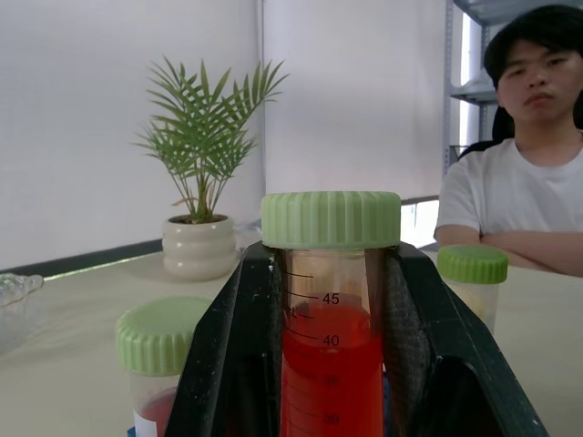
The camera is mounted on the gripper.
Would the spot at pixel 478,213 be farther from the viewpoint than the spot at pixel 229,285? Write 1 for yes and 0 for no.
1

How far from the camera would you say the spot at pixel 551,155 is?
Roughly 797 millimeters.

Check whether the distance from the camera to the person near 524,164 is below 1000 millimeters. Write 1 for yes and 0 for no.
1

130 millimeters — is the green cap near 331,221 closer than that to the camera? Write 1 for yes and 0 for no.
1

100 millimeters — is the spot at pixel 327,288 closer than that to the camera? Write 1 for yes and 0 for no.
1

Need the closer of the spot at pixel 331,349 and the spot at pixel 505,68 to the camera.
The spot at pixel 331,349.

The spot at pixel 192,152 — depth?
Roughly 452 millimeters.

